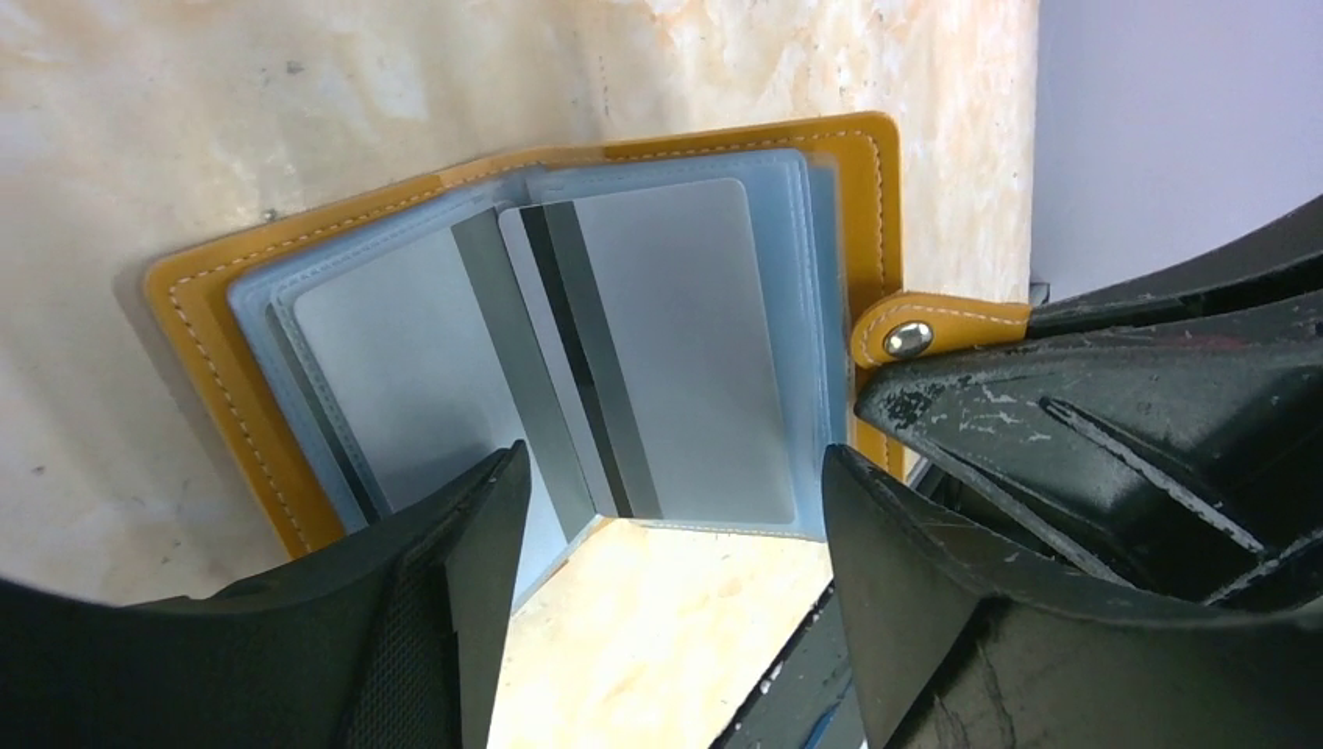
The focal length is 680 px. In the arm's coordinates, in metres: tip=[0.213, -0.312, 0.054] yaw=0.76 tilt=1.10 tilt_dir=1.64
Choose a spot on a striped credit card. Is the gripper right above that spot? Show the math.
Striped credit card: pixel (687, 344)
Going straight down, the gripper lands at: (615, 451)
Offset right in the picture ≈ -0.001 m
Offset up in the picture ≈ 0.027 m
Picture right, in the arm's axes = (cos(yaw), sin(yaw)) = (cos(0.76), sin(0.76)) = (0.725, 0.689)
Picture up, in the arm's axes = (-sin(yaw), cos(yaw)) = (-0.689, 0.725)
Move = offset right * picture right + offset up * picture up = -0.001 * (0.725, 0.689) + 0.027 * (-0.689, 0.725) = (-0.019, 0.019) m
Goal = tip + move = (0.213, -0.312) + (-0.019, 0.019) = (0.194, -0.293) m
Length of the move = sqrt((-0.019)^2 + 0.019^2) = 0.027 m
Lined up (within 0.02 m)? 0.027 >= 0.02, so no
